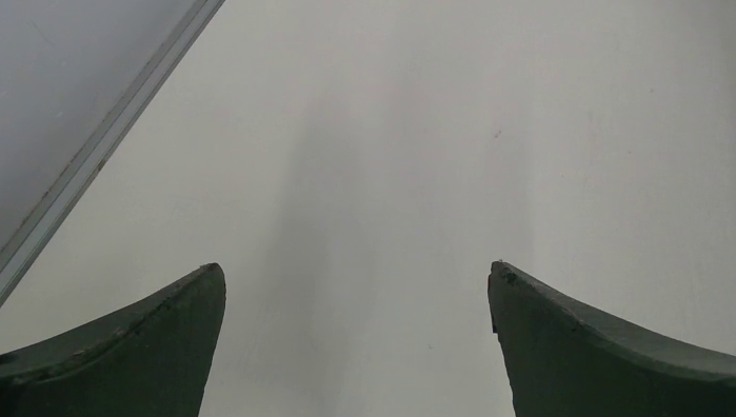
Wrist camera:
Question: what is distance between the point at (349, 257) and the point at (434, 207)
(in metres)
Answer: Close to 0.060 m.

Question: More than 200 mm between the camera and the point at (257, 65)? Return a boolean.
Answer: true

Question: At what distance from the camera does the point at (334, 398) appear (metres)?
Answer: About 0.211 m.

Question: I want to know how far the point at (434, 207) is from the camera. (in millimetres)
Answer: Roughly 269 mm.

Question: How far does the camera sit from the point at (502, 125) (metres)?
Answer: The depth is 0.305 m.

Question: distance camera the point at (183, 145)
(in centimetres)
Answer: Estimated at 29.7 cm.

